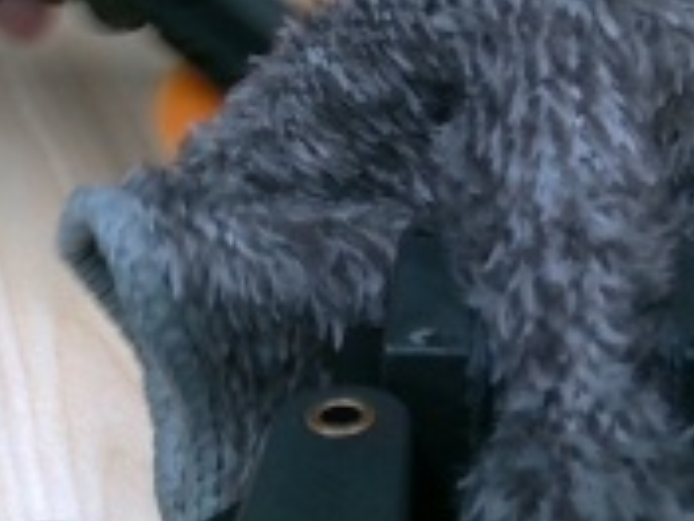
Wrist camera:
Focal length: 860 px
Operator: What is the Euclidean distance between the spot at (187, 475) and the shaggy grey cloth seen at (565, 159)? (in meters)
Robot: About 0.053 meters, straight-line.
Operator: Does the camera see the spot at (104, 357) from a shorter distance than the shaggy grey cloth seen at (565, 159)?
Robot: no
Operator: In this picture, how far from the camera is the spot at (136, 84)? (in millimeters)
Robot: The camera is 266 millimeters from the spot at (136, 84).
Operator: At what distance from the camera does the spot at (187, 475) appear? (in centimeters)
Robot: 9.8 centimeters.
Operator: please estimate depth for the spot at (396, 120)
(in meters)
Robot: Estimated at 0.096 meters.
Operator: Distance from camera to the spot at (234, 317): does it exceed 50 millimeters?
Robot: yes
